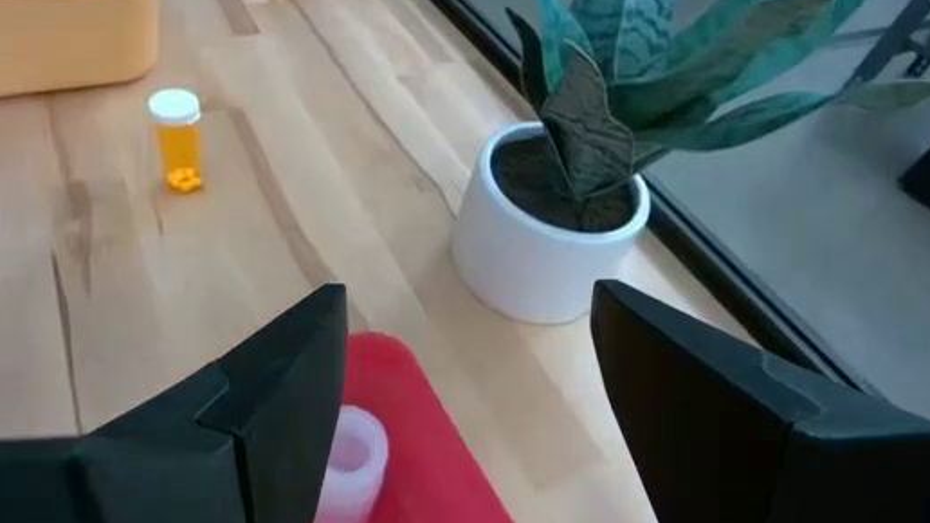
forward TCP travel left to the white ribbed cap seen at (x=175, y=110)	22.2 cm.
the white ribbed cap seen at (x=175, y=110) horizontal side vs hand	Left.
